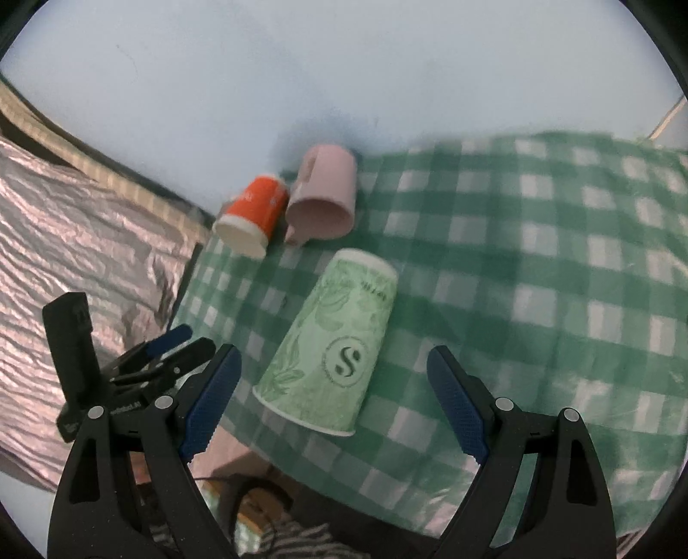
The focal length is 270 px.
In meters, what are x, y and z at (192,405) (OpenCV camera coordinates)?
(-0.045, 0.039, 0.069)

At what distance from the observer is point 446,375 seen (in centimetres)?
9.3

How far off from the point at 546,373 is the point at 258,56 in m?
0.402

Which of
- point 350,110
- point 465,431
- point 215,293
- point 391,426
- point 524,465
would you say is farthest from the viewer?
point 215,293

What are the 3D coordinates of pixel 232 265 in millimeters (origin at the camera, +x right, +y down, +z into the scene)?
(-165, -24, 414)

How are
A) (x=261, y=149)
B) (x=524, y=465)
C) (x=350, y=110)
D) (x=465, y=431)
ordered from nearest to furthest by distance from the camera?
(x=465, y=431)
(x=524, y=465)
(x=350, y=110)
(x=261, y=149)

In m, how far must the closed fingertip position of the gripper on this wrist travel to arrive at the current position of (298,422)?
0.063

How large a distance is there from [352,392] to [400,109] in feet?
0.947

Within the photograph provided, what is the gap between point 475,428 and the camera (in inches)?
2.56

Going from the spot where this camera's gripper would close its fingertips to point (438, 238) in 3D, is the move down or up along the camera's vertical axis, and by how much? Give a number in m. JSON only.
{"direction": "up", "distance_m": 0.075}

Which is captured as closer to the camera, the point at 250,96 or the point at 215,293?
the point at 250,96

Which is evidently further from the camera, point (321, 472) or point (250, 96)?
point (250, 96)

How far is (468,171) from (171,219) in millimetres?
623

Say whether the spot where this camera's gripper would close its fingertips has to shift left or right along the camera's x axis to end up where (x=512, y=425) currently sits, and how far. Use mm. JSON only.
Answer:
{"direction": "right", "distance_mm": 53}

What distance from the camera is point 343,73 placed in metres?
0.222

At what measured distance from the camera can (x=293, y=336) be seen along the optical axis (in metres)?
0.188

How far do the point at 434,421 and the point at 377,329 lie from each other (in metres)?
0.085

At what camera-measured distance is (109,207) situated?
479 mm

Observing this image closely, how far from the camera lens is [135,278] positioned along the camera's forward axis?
539 mm

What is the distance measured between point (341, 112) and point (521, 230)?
24.0cm

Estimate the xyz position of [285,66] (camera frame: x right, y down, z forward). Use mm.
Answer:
(-53, -239, 222)

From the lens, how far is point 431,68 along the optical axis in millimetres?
186

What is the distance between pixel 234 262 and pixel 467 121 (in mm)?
390

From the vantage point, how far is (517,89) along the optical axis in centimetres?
16.4

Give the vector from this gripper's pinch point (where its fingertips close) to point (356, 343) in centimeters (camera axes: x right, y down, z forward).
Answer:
(1.4, 0.7, 5.1)

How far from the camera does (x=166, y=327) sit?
59.4 centimetres

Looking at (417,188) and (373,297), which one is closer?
(373,297)
